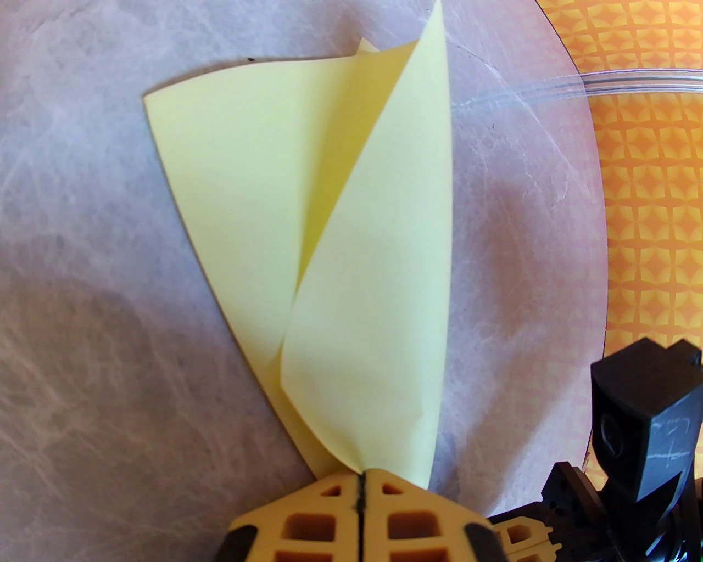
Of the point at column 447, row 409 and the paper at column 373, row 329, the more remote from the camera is the point at column 447, row 409.
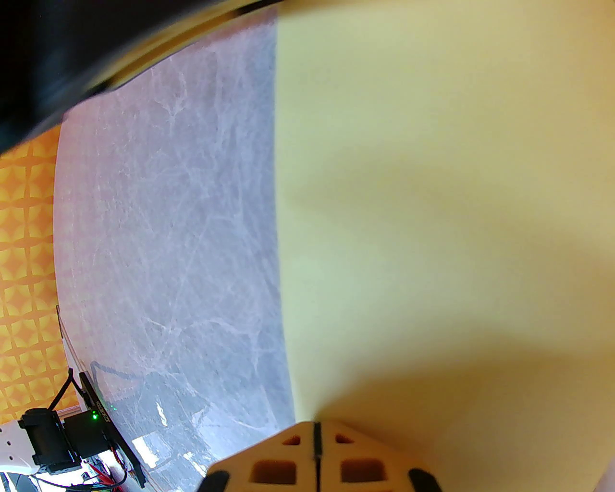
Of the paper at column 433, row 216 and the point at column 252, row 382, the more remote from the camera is the point at column 252, row 382.
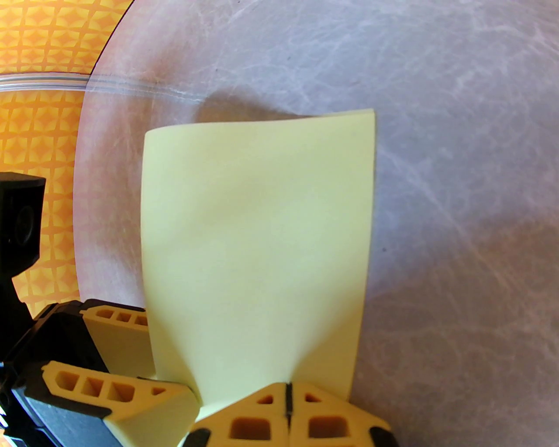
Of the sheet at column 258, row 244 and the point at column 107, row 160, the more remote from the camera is the point at column 107, row 160.
